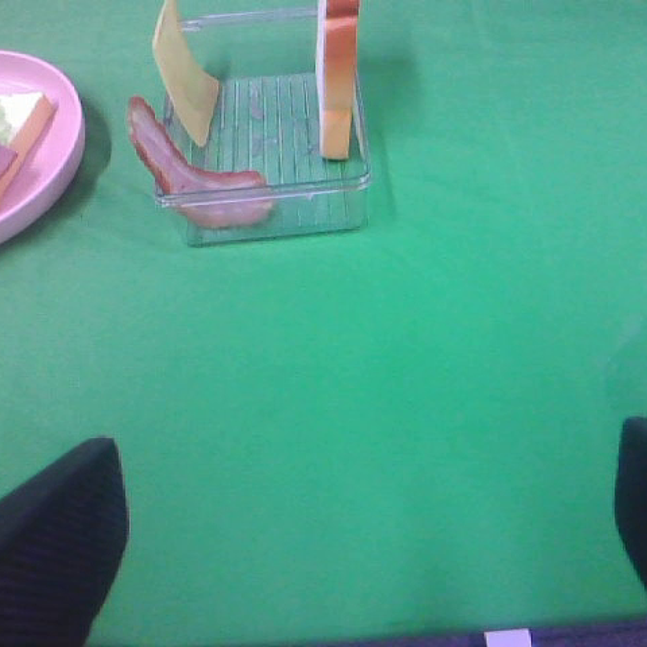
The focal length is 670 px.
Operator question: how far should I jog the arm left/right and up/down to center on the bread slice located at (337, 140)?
left 7 mm; up 8 mm
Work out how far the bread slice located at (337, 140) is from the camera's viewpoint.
466 mm
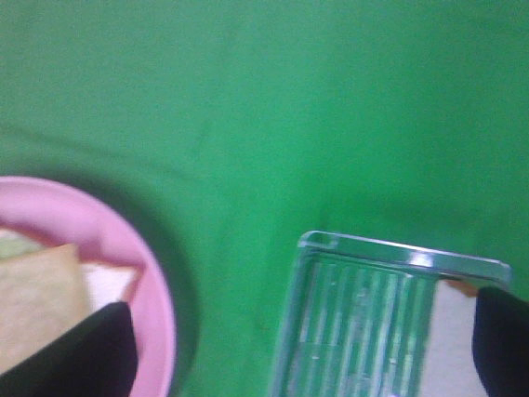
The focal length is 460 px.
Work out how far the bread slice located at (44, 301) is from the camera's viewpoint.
291 mm
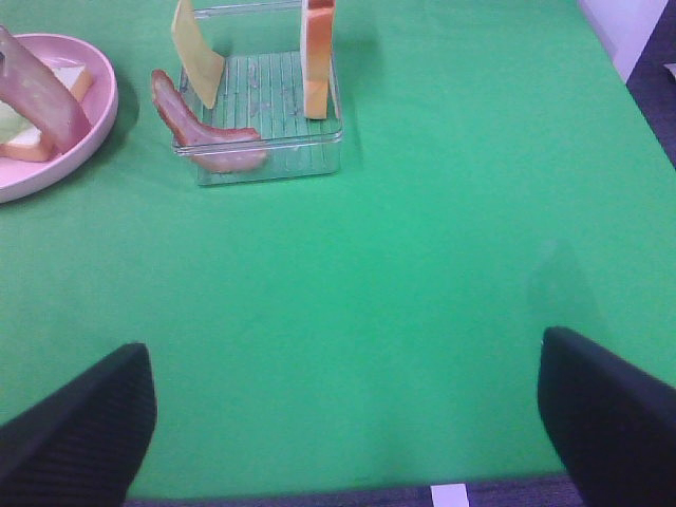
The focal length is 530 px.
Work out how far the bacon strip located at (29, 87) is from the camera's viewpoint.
413 mm
